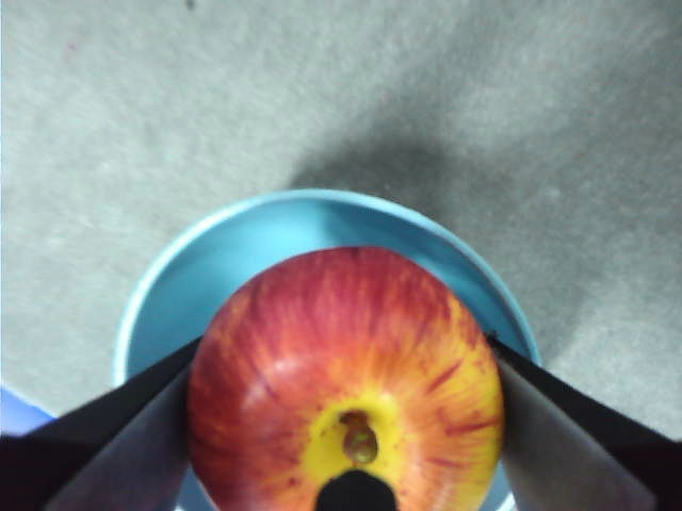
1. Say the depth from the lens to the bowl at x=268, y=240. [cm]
17.9 centimetres
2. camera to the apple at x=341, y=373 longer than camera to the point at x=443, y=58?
no
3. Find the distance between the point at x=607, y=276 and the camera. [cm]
17.4 centimetres
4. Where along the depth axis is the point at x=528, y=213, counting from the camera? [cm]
17.3 centimetres
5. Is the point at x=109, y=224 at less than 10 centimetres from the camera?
no
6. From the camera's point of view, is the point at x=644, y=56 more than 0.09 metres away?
yes
